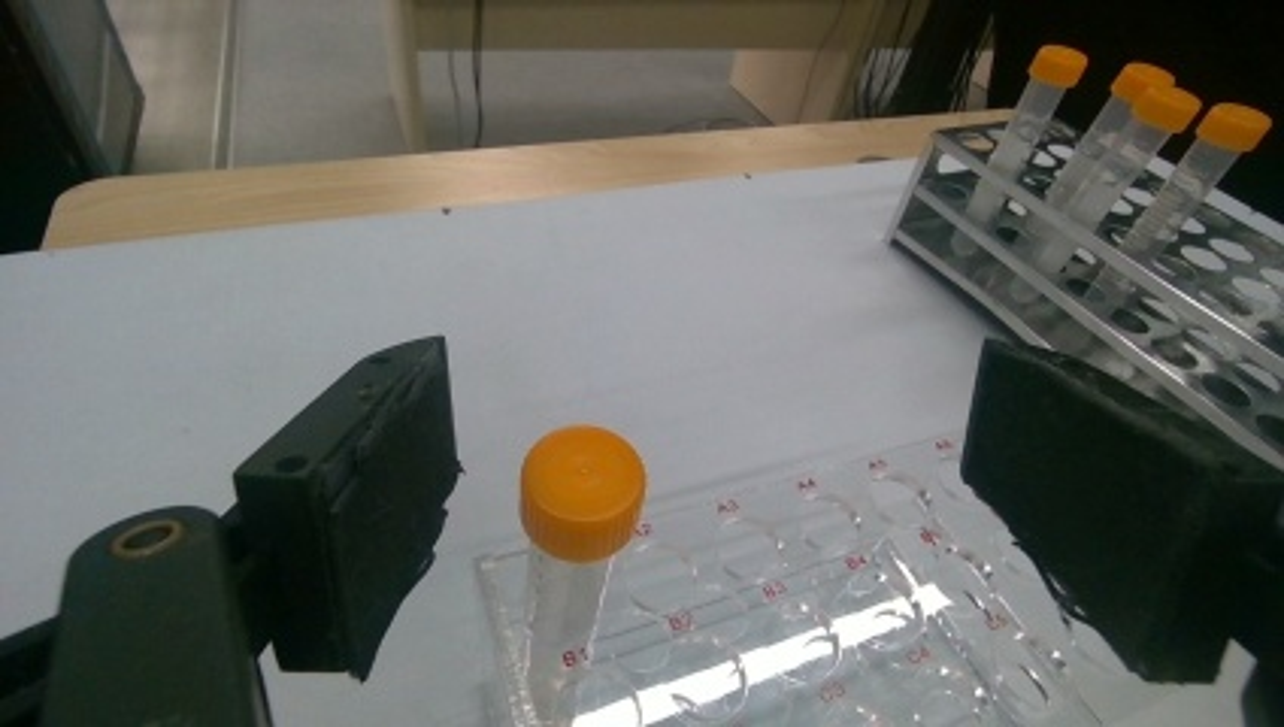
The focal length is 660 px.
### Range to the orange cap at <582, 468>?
It's 10.9 cm away.

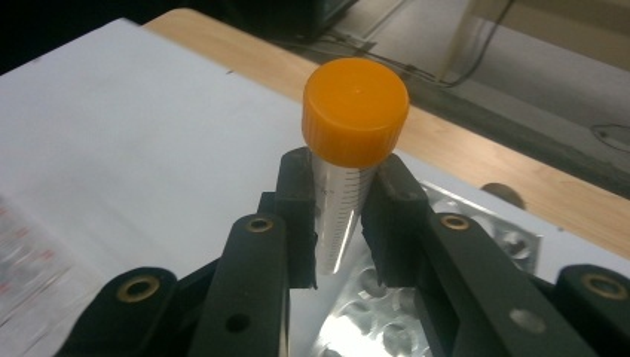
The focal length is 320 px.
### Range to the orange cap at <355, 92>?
It's 5.6 cm away.

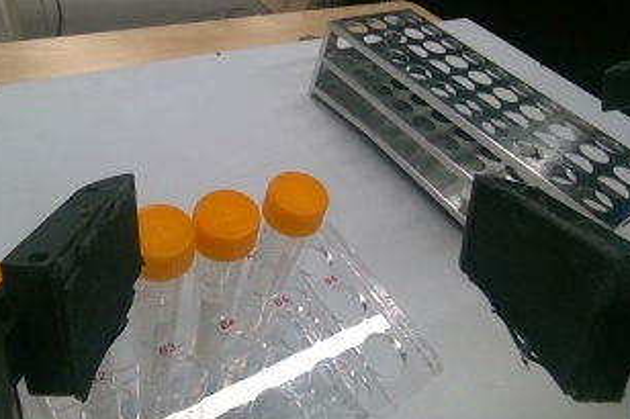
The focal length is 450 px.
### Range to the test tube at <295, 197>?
It's 14.5 cm away.

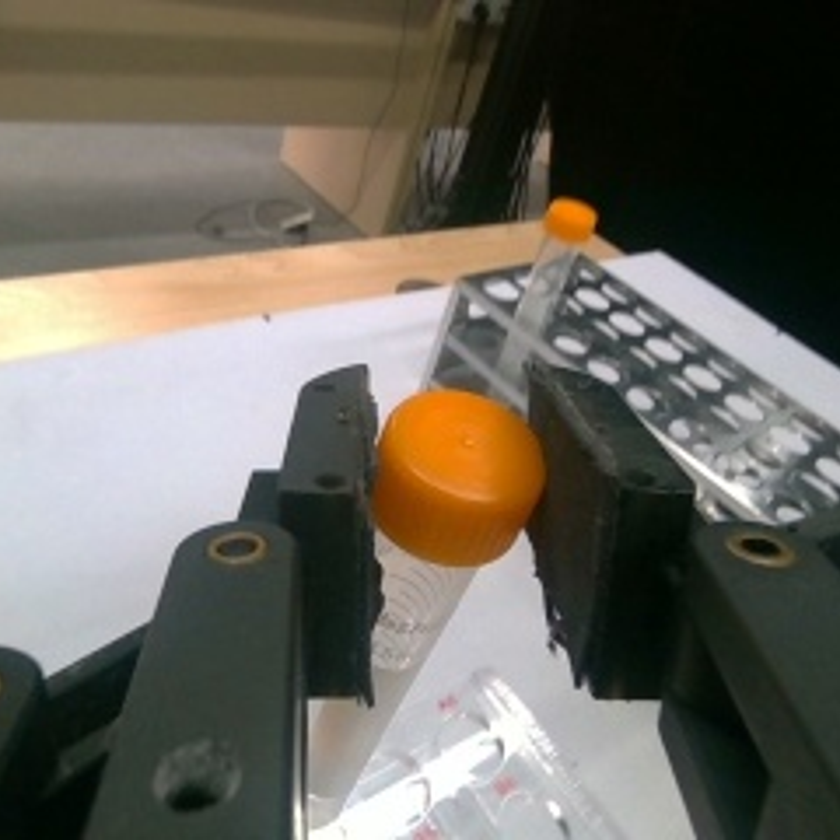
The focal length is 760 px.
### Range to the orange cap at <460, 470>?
It's 9.8 cm away.

